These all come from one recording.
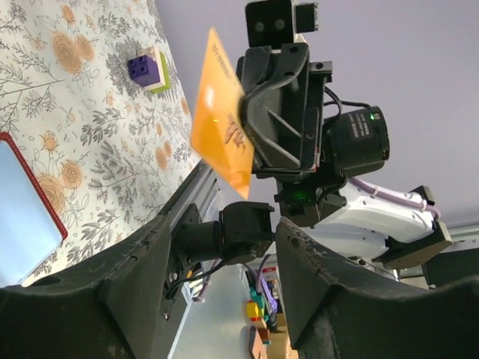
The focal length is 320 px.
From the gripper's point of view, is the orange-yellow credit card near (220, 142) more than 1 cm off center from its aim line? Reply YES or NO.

YES

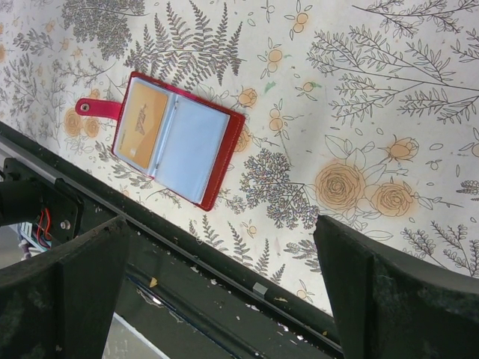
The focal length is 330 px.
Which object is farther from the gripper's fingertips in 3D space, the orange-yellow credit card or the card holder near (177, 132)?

The orange-yellow credit card

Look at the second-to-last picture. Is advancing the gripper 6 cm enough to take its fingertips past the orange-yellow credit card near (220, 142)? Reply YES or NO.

YES

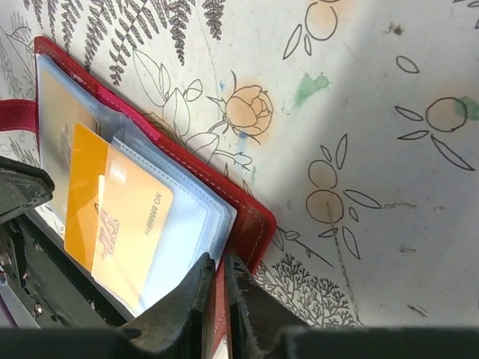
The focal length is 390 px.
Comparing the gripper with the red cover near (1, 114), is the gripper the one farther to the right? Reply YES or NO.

YES

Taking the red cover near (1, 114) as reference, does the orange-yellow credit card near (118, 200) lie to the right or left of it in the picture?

Right

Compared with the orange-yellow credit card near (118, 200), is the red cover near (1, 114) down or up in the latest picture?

Up

